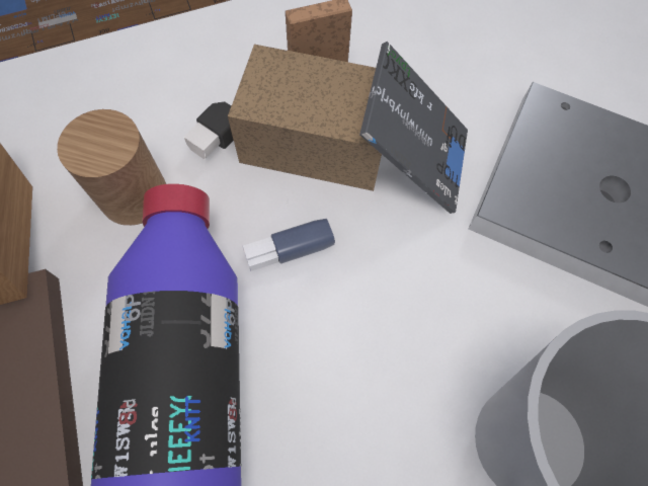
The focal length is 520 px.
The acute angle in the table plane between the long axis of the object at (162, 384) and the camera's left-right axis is 85 degrees.
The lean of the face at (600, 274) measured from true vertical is 1 degree.
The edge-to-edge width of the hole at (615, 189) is 0.016 m.
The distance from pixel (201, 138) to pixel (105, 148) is 0.058 m.
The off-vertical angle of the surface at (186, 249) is 53 degrees.
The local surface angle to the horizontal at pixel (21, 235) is 90 degrees.
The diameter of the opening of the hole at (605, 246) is 0.006 m.
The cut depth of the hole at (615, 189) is 0.015 m.
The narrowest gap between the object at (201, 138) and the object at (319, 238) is 0.057 m.
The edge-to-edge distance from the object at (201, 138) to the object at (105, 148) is 0.021 m.
